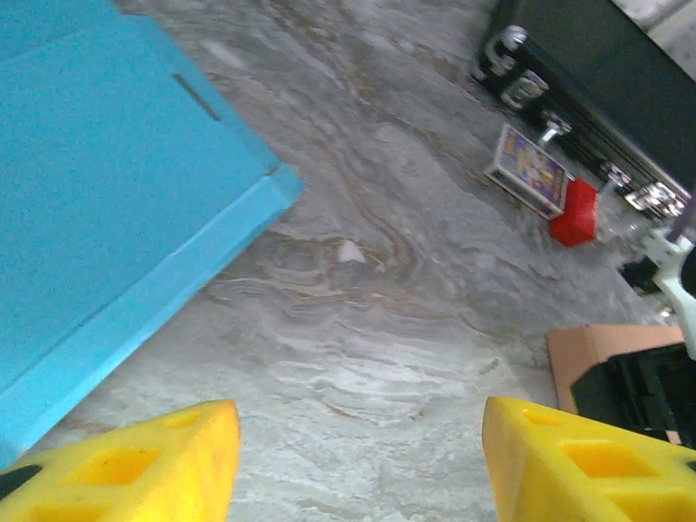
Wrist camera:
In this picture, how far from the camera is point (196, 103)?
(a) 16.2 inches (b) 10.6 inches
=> b
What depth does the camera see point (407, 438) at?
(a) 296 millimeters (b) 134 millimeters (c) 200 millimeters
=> a
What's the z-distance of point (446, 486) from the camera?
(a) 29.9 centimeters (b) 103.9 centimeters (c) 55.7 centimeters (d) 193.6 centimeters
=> a
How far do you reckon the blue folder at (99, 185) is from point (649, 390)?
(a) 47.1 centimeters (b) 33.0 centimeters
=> b
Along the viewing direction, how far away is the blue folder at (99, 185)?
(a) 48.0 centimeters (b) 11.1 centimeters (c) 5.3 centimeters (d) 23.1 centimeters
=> d
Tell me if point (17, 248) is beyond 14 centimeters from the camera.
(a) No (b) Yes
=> b
